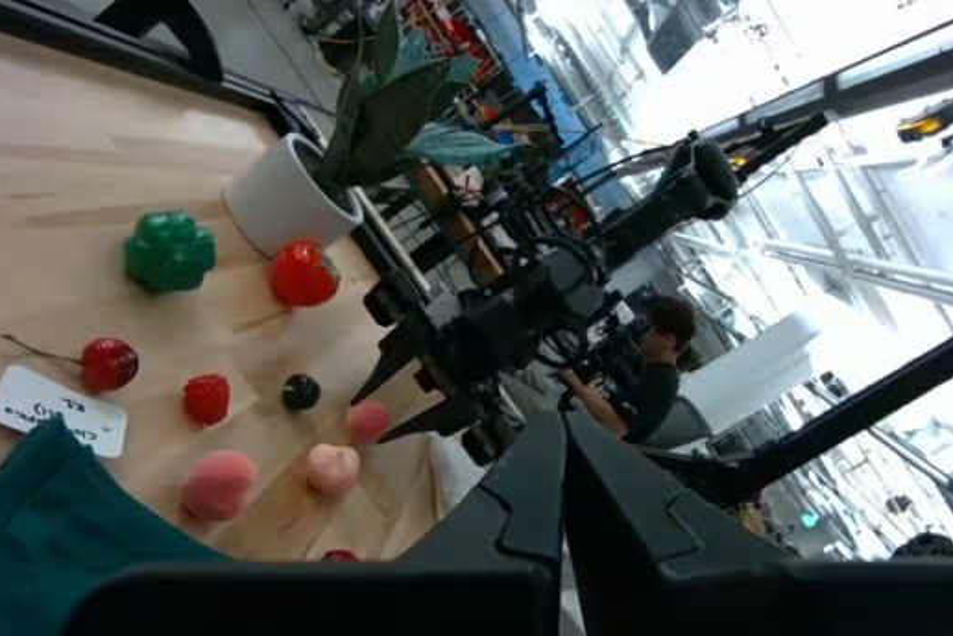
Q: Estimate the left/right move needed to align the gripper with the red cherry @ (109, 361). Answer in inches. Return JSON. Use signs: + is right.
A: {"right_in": -7.8}
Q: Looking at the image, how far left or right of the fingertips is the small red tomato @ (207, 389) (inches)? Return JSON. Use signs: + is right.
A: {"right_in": -7.0}
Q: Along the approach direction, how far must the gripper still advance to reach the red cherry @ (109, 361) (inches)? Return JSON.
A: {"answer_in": 6.2}
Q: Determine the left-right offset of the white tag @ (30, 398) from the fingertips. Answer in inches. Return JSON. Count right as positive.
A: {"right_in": -8.4}
